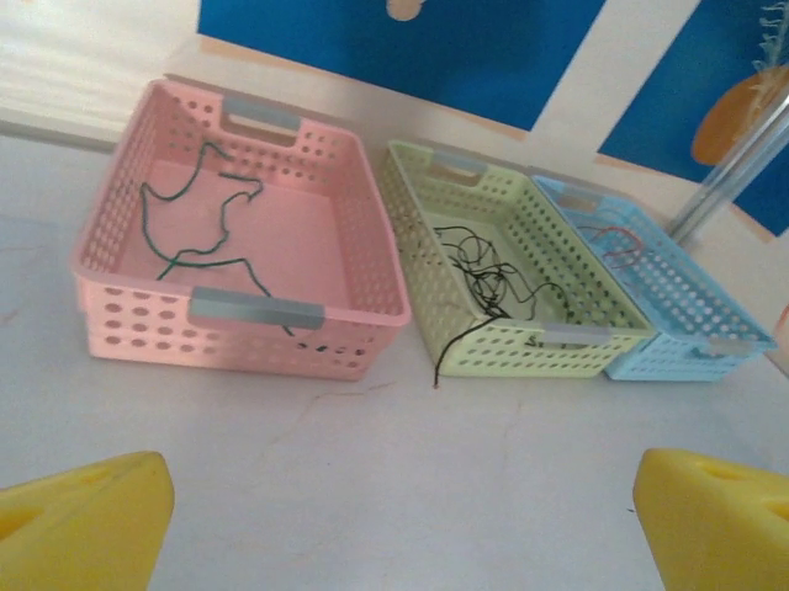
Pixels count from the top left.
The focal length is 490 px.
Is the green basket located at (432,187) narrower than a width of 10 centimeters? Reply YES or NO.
NO.

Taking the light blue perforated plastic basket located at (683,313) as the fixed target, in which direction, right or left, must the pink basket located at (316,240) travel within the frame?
Right.

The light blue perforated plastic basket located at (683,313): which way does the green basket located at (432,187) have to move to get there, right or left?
Right.

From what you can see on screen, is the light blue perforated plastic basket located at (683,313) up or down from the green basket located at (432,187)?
Down.

